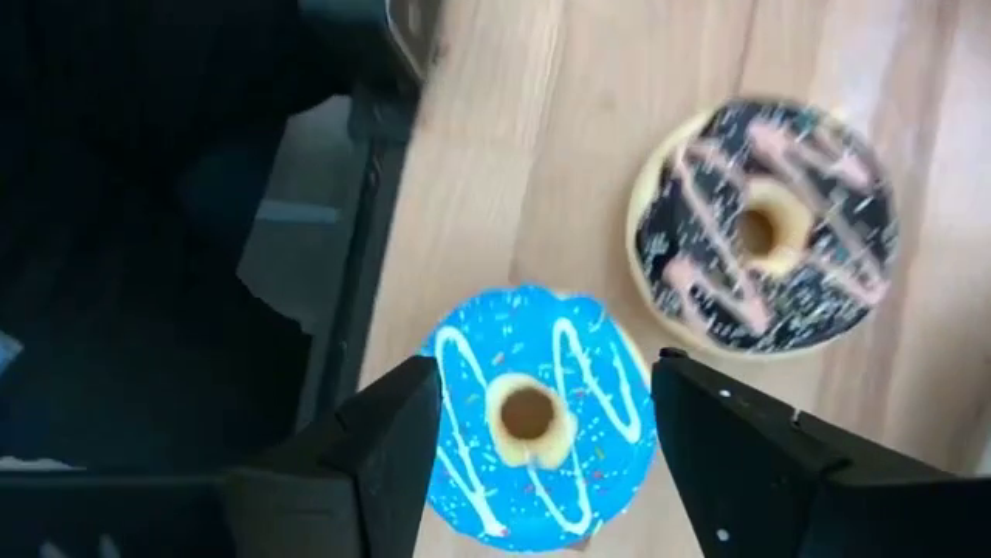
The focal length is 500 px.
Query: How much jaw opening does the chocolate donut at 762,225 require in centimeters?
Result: 7.9
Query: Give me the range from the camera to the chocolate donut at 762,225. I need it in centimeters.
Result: 16.1
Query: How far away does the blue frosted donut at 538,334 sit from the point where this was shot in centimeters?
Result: 15.2
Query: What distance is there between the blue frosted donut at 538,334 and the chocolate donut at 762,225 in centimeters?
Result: 8.1
